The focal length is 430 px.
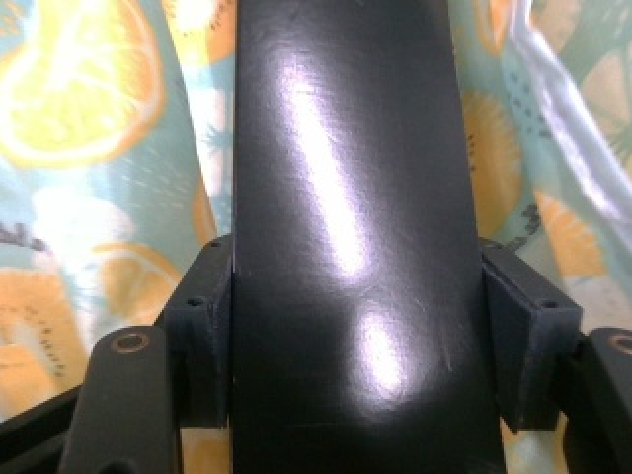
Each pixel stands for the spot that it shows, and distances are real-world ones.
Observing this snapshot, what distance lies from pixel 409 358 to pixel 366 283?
1.6cm

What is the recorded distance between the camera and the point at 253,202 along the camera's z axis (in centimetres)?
8.4

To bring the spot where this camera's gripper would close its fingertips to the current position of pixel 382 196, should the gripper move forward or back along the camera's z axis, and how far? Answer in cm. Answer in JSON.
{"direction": "back", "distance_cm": 2.6}

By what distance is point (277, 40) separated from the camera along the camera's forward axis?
0.092 metres

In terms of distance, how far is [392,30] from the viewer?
96 millimetres

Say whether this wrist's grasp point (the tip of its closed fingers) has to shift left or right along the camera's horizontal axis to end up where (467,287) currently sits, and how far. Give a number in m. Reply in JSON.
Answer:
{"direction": "right", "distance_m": 0.021}

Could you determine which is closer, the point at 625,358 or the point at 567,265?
the point at 625,358

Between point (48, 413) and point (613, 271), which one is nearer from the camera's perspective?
point (48, 413)

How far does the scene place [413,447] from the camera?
74 millimetres

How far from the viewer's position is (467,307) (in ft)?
0.270

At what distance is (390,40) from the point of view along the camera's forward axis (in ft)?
0.307

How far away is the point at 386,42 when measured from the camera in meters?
0.093

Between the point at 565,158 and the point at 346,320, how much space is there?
53 mm

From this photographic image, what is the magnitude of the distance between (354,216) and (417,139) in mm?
22

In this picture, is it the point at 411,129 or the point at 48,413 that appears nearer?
the point at 48,413

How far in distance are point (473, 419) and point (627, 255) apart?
0.041 m

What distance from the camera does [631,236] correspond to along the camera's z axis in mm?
77

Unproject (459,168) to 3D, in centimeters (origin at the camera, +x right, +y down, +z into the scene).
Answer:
(3.0, -1.4, 9.0)

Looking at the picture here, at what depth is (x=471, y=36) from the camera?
0.097 meters

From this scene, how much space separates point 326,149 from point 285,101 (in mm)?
13

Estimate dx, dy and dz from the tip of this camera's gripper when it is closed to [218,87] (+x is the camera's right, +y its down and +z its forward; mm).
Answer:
(-41, -57, 32)

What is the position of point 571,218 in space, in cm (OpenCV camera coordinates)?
(5.1, -0.4, 8.5)

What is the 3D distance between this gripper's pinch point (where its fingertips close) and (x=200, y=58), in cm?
8.7

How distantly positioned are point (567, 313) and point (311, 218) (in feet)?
0.153

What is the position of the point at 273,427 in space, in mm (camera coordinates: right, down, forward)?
(-7, 33, 74)
